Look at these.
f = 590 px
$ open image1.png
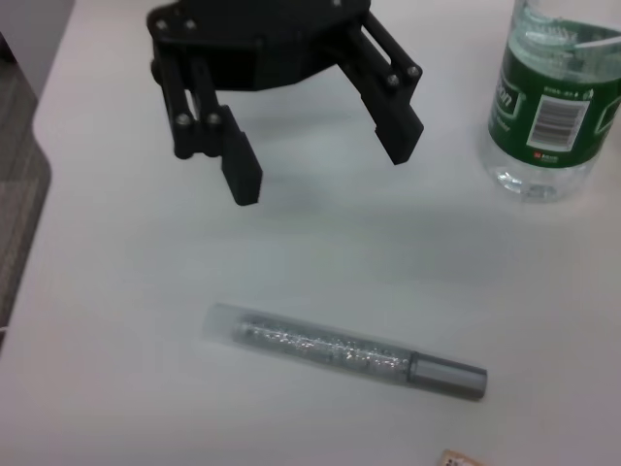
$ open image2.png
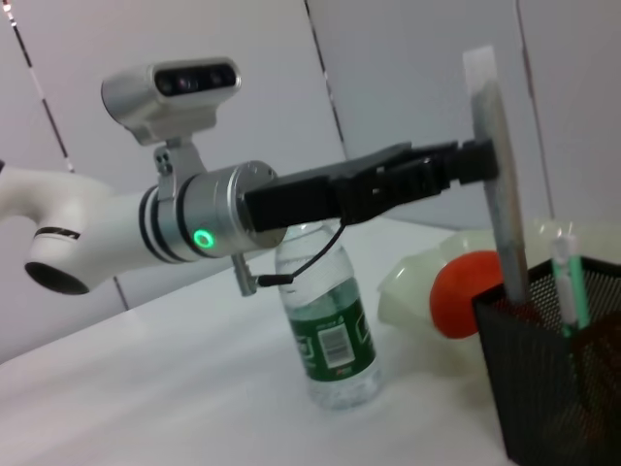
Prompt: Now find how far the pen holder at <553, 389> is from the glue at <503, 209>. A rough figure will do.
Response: Around 93 mm.

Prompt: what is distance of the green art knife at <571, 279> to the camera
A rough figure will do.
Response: Around 326 mm.

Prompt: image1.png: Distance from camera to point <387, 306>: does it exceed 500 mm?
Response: No.

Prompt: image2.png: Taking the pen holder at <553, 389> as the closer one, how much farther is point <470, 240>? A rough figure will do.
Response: Around 291 mm.

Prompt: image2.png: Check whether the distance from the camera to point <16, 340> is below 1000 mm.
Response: Yes.

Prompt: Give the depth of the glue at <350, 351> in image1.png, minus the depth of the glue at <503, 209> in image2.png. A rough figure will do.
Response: -48 mm.

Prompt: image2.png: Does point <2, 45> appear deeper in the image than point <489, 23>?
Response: Yes.

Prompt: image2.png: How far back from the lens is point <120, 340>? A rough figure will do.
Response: Around 752 mm.

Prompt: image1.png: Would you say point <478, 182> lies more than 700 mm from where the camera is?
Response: No.

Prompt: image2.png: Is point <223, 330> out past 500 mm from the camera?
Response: Yes.

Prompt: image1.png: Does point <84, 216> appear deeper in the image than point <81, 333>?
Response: Yes.

